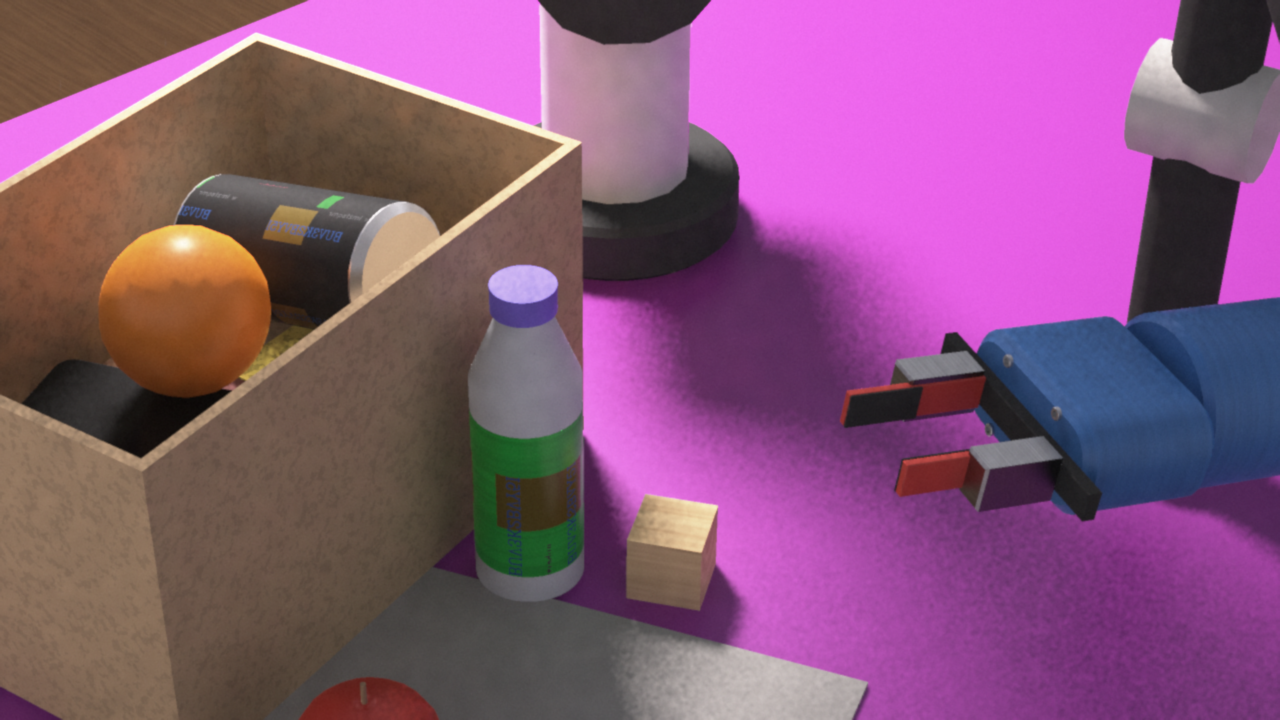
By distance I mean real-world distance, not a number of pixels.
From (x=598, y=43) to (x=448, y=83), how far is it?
263 millimetres

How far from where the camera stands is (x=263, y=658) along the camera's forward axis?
0.996 meters

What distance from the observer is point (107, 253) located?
112.2 cm

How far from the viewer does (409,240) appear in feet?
3.471

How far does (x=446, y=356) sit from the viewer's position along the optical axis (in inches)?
41.10

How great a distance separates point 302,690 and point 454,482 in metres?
0.125

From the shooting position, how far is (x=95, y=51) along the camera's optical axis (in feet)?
11.027

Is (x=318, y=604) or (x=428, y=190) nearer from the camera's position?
(x=318, y=604)

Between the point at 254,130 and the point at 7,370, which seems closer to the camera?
the point at 7,370

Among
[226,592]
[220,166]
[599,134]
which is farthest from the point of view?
[599,134]

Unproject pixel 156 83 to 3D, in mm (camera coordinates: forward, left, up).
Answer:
(1485, 312, 178)

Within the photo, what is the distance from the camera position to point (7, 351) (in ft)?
3.555

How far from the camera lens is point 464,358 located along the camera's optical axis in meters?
1.058

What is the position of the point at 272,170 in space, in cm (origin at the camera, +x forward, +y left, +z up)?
(121.0, 19.3, 10.0)

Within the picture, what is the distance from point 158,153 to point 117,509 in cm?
28.0

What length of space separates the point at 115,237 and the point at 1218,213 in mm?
529

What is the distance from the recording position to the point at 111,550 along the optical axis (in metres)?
0.920
